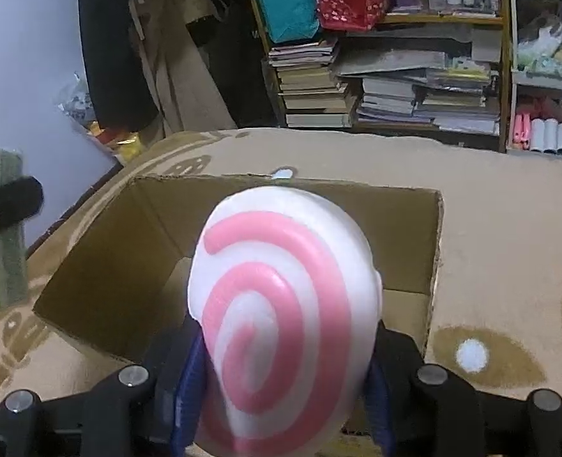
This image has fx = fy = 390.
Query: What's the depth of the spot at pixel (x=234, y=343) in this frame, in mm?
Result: From the lens, the spot at pixel (x=234, y=343) is about 89 mm away.
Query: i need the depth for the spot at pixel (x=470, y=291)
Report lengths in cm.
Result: The camera sees the spot at pixel (x=470, y=291) at a depth of 29.3 cm.
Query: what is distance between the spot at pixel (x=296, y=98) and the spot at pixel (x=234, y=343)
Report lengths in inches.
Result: The 3D distance between the spot at pixel (x=296, y=98) and the spot at pixel (x=234, y=343) comes to 44.5 in.
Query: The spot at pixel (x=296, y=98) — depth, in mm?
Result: The spot at pixel (x=296, y=98) has a depth from the camera of 1139 mm.
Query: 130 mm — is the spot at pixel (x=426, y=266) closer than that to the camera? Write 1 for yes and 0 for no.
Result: 0
